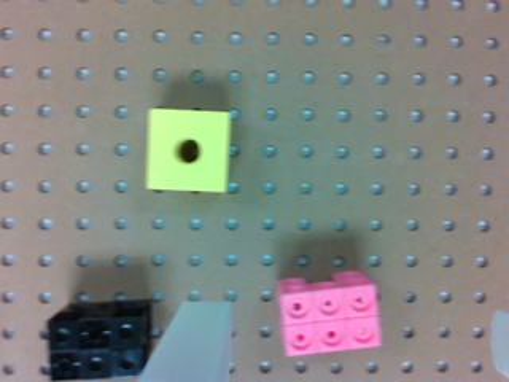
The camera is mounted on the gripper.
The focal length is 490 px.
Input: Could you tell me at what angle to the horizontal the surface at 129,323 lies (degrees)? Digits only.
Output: 2
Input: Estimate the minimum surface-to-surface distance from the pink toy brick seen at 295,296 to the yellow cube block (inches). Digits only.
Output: 2.8
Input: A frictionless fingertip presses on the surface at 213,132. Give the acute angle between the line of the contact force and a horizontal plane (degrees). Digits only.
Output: 89
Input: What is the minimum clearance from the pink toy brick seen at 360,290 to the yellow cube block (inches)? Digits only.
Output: 3.7
